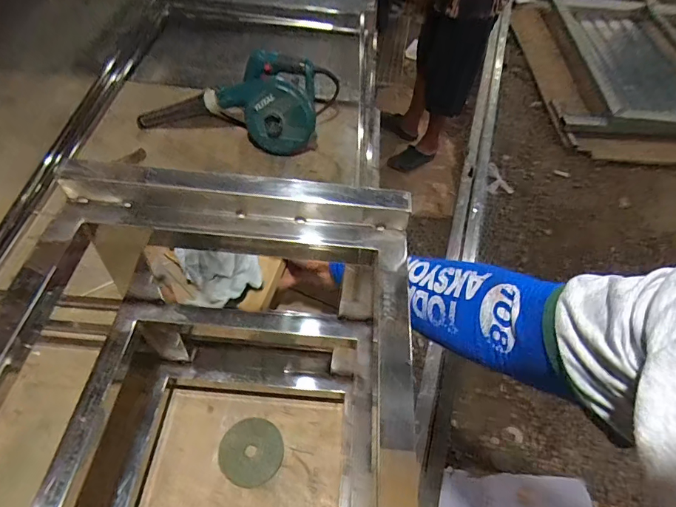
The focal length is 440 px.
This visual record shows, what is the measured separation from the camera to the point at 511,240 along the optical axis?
201.2 centimetres

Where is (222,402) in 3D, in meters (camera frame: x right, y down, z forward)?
(-0.171, 0.220, 0.653)

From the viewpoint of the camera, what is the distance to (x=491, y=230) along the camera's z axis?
79.60 inches

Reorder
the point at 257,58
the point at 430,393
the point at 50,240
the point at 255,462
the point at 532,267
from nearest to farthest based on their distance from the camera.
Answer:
the point at 50,240 → the point at 255,462 → the point at 257,58 → the point at 430,393 → the point at 532,267

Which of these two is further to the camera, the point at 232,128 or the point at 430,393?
the point at 430,393

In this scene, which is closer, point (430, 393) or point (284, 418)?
point (284, 418)

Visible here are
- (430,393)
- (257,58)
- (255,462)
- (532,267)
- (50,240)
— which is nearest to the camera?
(50,240)

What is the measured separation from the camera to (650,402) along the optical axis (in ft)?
0.785

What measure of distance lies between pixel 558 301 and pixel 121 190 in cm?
36.8

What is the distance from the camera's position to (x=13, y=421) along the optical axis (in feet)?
2.023

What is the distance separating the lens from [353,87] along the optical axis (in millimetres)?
1091

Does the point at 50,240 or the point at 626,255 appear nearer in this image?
the point at 50,240

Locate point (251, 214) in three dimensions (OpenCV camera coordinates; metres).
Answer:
(-0.075, -0.034, 0.383)

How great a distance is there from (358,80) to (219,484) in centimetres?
91.1

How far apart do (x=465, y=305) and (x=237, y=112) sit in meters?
0.719

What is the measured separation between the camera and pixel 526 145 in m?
2.455

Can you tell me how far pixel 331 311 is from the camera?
74.6 centimetres

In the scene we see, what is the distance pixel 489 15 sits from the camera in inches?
78.76

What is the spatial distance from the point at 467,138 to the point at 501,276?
2.057m

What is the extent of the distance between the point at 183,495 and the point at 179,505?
0.45 inches

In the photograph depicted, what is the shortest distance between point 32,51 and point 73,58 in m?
0.100

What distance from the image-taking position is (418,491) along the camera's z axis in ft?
4.193

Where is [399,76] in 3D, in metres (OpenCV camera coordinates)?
(0.338, -0.981, 2.455)
